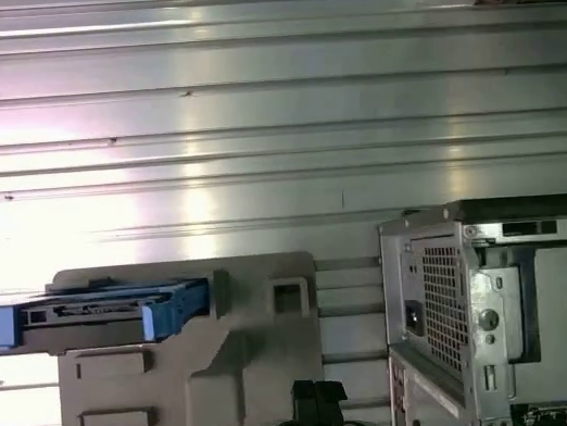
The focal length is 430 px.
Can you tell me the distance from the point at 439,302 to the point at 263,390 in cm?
16.6

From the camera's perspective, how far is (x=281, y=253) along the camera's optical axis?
363 millimetres

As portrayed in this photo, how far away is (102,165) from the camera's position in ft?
1.231

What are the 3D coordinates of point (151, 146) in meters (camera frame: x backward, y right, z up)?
(-0.377, -0.114, 0.058)

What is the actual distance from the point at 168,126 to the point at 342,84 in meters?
0.156

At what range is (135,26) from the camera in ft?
1.268

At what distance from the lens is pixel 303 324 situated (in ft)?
1.172

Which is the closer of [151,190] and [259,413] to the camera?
[259,413]

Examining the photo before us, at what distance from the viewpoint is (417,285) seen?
0.313m

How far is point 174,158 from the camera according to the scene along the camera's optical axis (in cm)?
37.6

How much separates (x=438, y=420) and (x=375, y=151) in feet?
0.719

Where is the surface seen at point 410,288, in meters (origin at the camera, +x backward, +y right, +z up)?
(-0.330, 0.098, -0.058)

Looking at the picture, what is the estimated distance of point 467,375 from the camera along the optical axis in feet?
0.653

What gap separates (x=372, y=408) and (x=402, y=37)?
324 mm

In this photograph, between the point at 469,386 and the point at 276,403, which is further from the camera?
the point at 276,403

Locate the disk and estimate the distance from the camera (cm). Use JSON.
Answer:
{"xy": [96, 313], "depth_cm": 20.9}

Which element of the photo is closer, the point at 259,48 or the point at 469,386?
the point at 469,386

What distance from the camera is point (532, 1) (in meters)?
0.391
